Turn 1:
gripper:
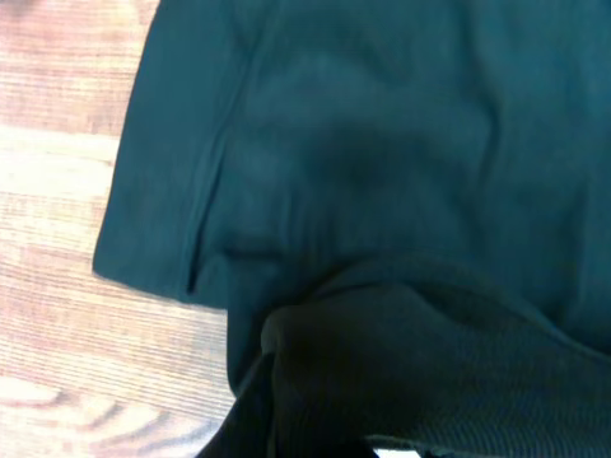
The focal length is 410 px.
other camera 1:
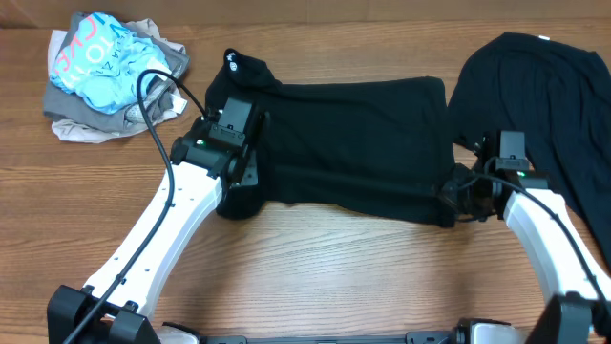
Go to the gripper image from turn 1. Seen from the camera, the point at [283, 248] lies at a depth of 0.23 m.
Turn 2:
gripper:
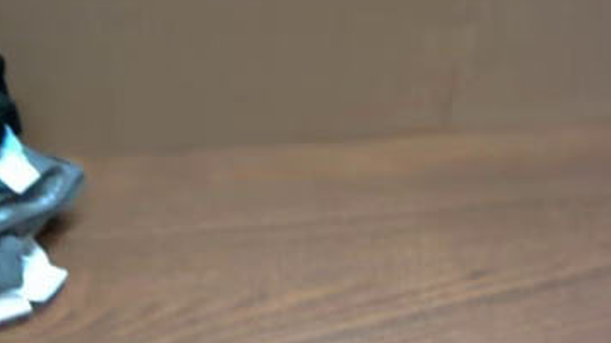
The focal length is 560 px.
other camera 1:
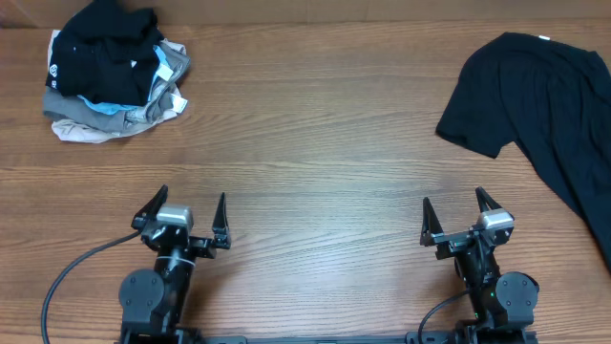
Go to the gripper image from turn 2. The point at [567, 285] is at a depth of 0.47 m.
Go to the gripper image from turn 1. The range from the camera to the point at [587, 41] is 0.21 m.
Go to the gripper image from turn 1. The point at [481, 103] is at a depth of 0.21 m.
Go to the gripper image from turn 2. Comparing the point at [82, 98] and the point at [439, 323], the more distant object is the point at [82, 98].
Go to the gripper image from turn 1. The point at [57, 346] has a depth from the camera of 0.26 m.
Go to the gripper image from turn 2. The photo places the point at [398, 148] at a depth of 0.66 m.
